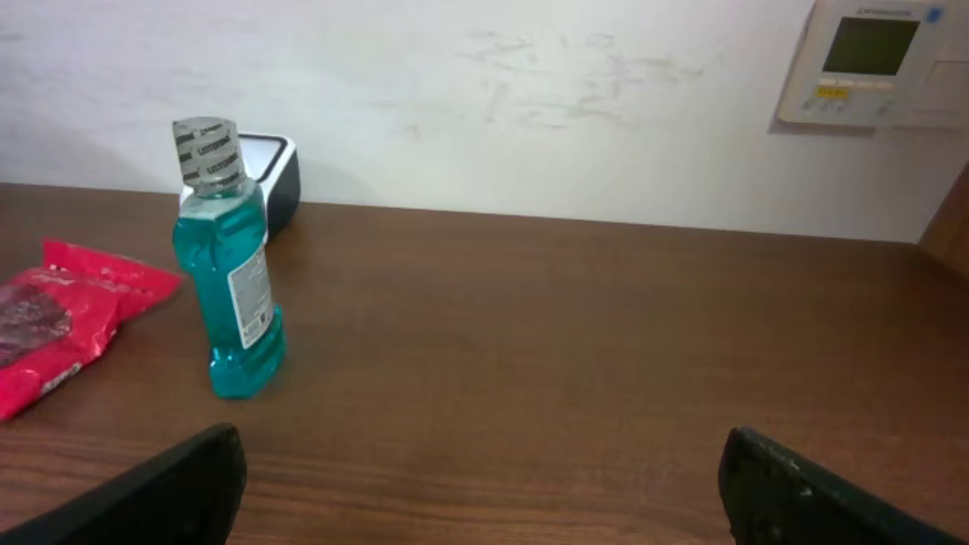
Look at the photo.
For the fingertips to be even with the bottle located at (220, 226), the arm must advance 18.4 cm.
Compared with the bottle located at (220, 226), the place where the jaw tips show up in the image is lower.
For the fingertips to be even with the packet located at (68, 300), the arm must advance 23.8 cm.
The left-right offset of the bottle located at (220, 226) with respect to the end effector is 14.5 cm to the left.
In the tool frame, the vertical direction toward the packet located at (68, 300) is down.
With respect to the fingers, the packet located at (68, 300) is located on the left.
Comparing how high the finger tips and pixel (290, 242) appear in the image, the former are lower.
